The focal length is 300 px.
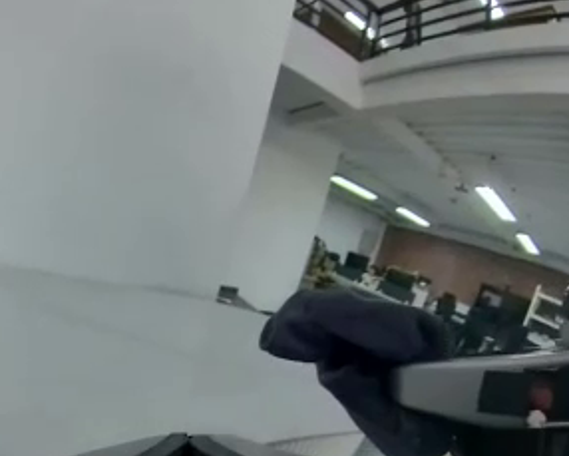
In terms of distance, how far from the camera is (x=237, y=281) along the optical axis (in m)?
3.978

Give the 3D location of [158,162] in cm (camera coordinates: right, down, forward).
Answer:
(-28.9, -16.7, 68.2)

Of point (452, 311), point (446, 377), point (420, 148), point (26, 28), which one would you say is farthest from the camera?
point (452, 311)

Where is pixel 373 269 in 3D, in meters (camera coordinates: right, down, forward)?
(1.666, 0.740, 5.826)

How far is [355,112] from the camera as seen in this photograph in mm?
3293

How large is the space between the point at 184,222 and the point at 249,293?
350.1 cm

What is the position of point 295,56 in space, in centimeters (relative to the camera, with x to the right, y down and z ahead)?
(15.8, -150.5, 266.8)

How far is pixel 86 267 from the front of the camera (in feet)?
1.957

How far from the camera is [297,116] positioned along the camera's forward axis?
4.000 m

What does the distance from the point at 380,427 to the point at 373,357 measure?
0.041 m

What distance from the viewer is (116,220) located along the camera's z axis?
0.634 meters

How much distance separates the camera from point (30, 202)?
20.18 inches

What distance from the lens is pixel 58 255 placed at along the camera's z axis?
0.556 m

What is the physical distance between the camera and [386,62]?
9.779 ft

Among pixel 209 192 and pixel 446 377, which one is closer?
pixel 446 377

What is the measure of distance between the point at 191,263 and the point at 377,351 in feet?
2.200

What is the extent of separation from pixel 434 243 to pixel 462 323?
158.9 centimetres

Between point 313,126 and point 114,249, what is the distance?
3792mm

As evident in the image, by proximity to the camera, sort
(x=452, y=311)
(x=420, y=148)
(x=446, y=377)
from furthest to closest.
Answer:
(x=452, y=311) > (x=420, y=148) > (x=446, y=377)

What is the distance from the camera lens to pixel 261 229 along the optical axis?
4.094 m

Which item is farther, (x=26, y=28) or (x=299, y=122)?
(x=299, y=122)

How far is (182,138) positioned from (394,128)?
337.9cm

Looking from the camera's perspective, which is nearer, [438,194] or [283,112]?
[283,112]
